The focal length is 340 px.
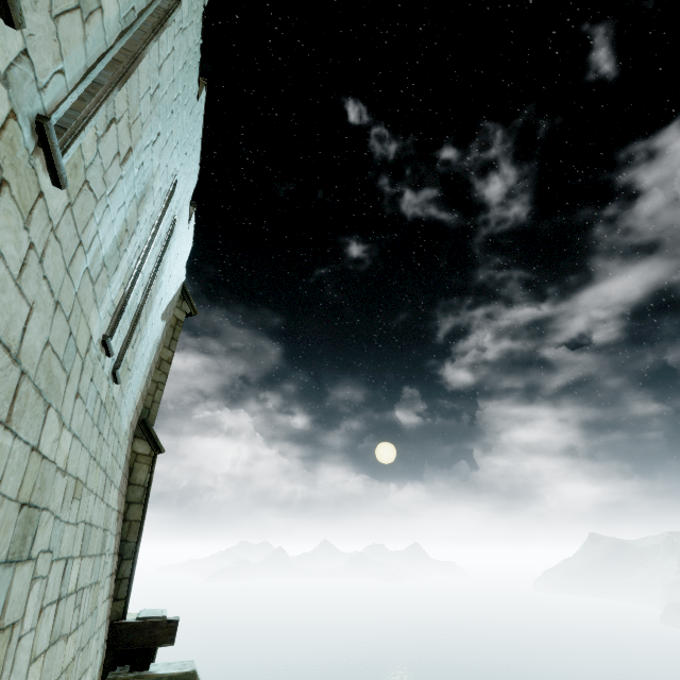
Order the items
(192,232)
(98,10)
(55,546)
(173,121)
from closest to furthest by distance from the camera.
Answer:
(98,10)
(55,546)
(173,121)
(192,232)

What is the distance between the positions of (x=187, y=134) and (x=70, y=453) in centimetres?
587

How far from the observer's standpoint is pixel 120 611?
23.3 feet

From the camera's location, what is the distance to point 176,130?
554 centimetres

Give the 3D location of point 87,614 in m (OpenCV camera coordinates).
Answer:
(-3.50, 3.81, 4.71)

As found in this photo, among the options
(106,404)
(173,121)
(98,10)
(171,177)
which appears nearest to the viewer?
(98,10)

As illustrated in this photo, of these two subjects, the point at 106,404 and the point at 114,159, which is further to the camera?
the point at 106,404

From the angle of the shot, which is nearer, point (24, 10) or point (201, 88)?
point (24, 10)

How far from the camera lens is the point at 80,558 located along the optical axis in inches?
159

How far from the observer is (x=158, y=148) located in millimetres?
4777

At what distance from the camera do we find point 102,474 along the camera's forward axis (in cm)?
496

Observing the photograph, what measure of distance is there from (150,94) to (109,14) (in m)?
1.39

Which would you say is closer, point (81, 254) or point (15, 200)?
point (15, 200)

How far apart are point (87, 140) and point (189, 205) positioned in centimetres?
615

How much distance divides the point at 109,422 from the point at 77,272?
3.00m

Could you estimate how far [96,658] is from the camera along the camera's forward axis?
5.64 meters

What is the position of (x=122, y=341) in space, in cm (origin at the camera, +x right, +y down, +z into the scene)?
(-337, 2, 527)

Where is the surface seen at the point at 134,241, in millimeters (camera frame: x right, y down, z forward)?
(-2820, -1348, 4664)

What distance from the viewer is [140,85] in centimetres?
362

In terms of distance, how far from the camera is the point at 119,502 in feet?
22.4

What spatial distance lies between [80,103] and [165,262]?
4701 millimetres

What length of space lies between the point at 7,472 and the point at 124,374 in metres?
4.14

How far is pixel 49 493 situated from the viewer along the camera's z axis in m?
2.85
